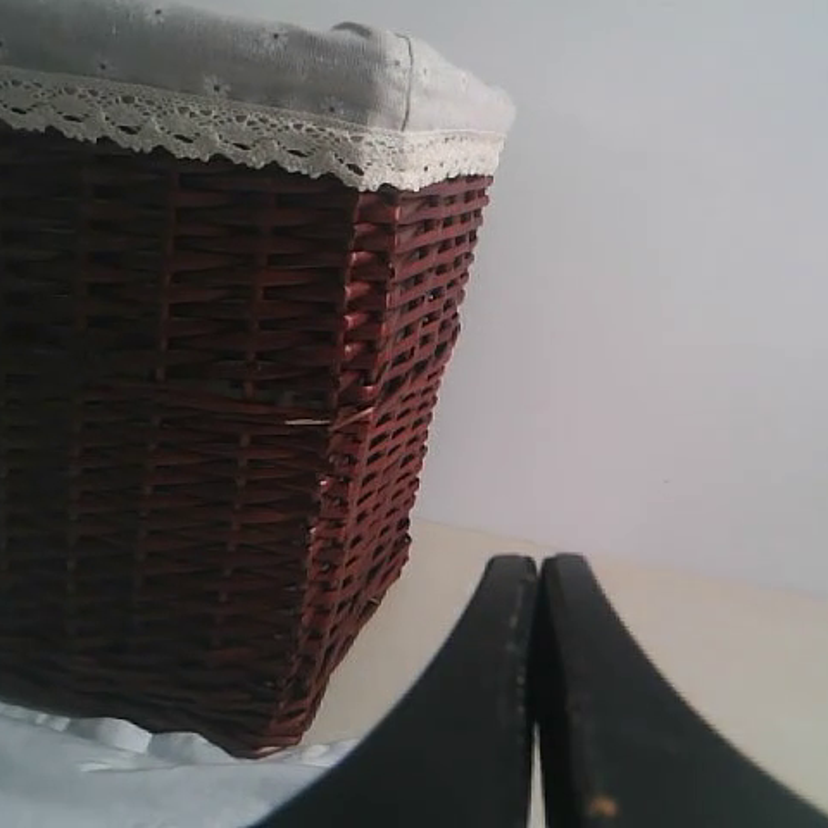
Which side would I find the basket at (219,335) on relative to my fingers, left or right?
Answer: left
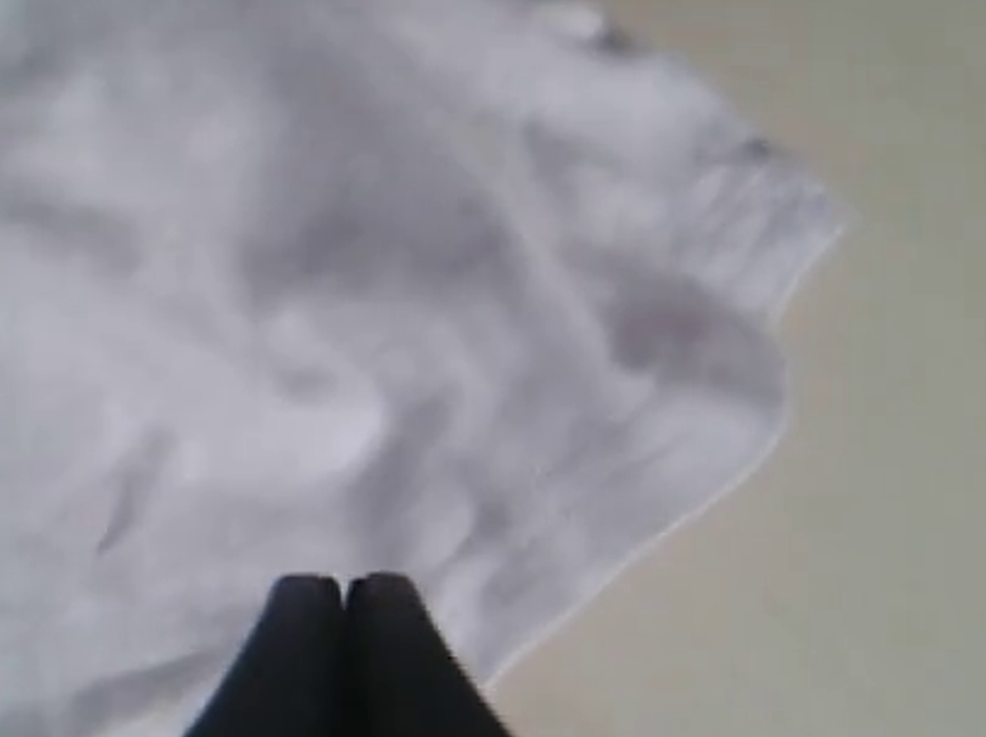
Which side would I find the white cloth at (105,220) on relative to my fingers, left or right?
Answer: left
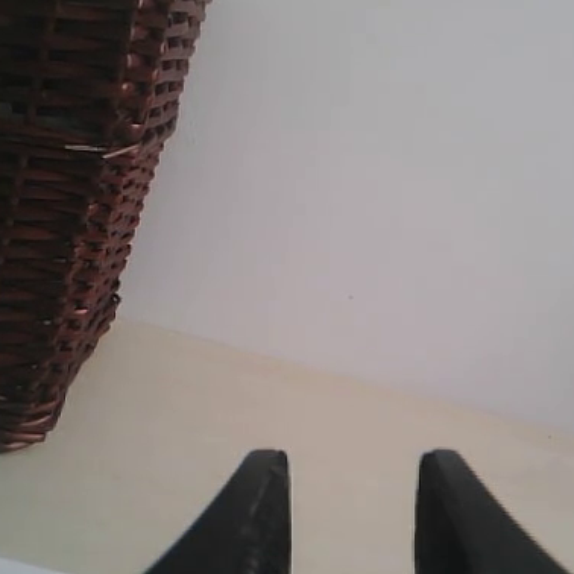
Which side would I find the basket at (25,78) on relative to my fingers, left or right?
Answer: left
